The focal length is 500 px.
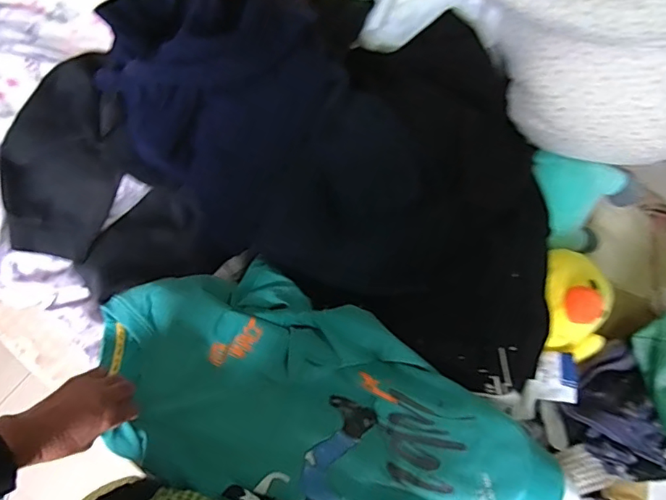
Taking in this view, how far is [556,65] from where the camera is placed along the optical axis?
643 mm

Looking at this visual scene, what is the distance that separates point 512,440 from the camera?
0.633 metres

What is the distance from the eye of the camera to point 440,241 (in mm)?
637

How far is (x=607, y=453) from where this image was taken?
68.7 cm

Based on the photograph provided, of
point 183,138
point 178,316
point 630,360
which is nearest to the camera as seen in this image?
point 183,138

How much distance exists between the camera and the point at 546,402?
2.314ft

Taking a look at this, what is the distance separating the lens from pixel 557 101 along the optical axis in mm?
656

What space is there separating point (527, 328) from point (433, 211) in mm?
182

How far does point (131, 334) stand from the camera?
66.7 centimetres

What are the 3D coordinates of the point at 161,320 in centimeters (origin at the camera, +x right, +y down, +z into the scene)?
(-23.3, 9.5, 66.0)

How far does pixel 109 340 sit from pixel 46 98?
0.347 meters

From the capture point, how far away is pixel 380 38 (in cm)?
69.3

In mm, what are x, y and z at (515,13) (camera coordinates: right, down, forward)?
(219, -288, 620)

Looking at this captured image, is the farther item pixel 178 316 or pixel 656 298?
pixel 656 298

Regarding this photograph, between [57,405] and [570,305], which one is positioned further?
[570,305]

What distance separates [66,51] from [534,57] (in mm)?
637

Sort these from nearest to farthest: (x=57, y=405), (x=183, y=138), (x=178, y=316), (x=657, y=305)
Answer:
(x=57, y=405) → (x=183, y=138) → (x=178, y=316) → (x=657, y=305)

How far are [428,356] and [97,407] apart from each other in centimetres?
39.6

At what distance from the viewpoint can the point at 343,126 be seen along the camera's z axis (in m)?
0.596

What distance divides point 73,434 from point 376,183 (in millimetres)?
435

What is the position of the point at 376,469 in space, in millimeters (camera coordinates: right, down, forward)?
(53, 282, 651)

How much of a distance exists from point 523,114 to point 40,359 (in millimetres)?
780

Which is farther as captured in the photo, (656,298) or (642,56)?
(656,298)
